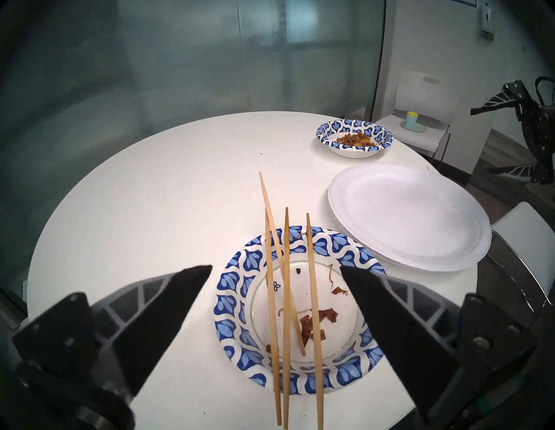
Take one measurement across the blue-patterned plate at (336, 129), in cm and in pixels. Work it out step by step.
Real size ≈ 17.1 cm
Edge pixels: (316, 136), (392, 141)
Size in pixels = √((392 − 316)² + (141 − 136)²) = 76 px
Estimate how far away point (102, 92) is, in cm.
55.7
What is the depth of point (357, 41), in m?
1.216
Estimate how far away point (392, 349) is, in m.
0.070
